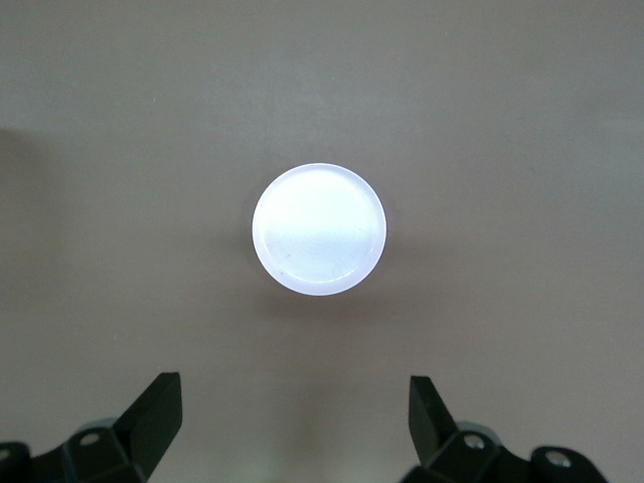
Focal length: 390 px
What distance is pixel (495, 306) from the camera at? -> 577 mm.
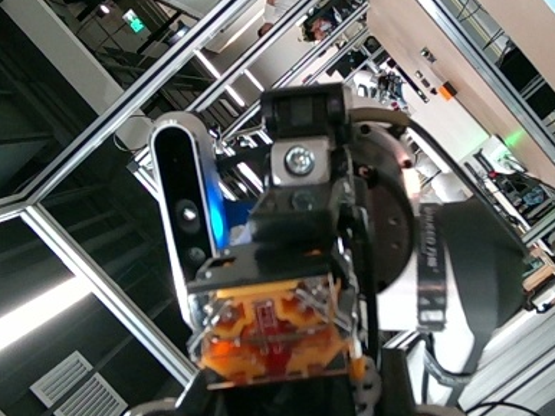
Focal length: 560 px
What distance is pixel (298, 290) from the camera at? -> 129 mm.
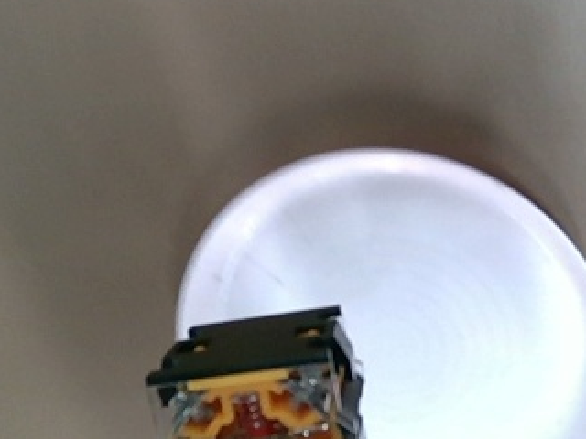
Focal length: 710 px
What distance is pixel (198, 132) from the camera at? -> 301 mm.
